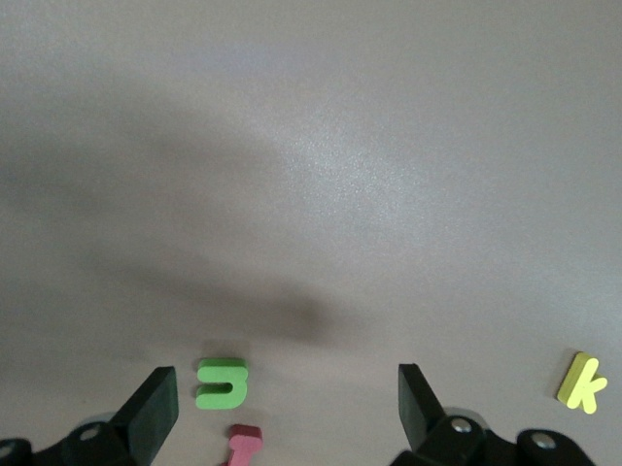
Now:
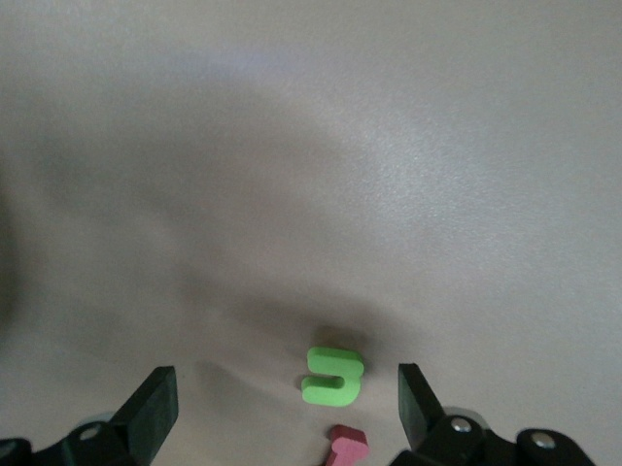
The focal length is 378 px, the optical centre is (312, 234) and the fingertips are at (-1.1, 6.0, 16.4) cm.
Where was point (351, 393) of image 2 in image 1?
[239, 396]
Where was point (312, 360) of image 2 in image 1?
[201, 371]
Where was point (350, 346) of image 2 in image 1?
[237, 353]
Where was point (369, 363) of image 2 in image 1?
[259, 365]
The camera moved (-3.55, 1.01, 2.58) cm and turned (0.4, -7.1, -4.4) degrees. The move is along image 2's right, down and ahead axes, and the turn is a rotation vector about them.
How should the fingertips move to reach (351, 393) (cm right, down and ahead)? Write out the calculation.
Same point in image 1: (239, 396)
Lens distortion: small
Corrected for the turn = (239, 396) rotated by (-0.4, 7.1, 4.4) degrees = (274, 392)
Shift in x = 274 - 351 = -77 px
Pixels from centre = 274 - 312 = -38 px
Depth = (focal length × move right - pixels from centre × move ahead) / shift = (378 × (-3.55) - (-38) × 2.58) / (-77) = (-1341.9 - (-98.04)) / (-77) = -1243.86 / (-77) = 16.2 cm
Right of the camera = (x - centre x) × depth / focal length = (351 - 312) × 16.2 / 378 = 1.7 cm
Down from the camera = (y - centre y) × depth / focal length = (393 - 234) × 16.2 / 378 = 6.8 cm
Offset = (right, down, depth) - fingertips = (1.7, 6.8, 16.2) - (-1.1, 6.0, 16.4) = (2.8, 0.8, -0.2) cm
Would closing now pinch that exact spot? maybe
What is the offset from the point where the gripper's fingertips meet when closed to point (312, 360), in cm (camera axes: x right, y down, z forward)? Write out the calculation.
Same point in image 1: (201, 371)
Lens distortion: small
Corrected for the turn = (201, 371) rotated by (-0.4, 7.1, 4.4) degrees = (240, 363)
Shift in x = 240 - 312 = -72 px
Pixels from centre = 240 - 312 = -72 px
Depth = (focal length × move right - pixels from centre × move ahead) / shift = (378 × (-3.55) - (-72) × 2.58) / (-72) = (-1341.9 - (-185.76)) / (-72) = -1156.14 / (-72) = 16.1 cm
Right of the camera = (x - centre x) × depth / focal length = (312 - 312) × 16.1 / 378 = 0.0 cm
Down from the camera = (y - centre y) × depth / focal length = (360 - 234) × 16.1 / 378 = 5.4 cm
Offset = (right, down, depth) - fingertips = (0.0, 5.4, 16.1) - (-1.1, 6.0, 16.4) = (1.1, -0.6, -0.3) cm
Would closing now pinch that exact spot? yes
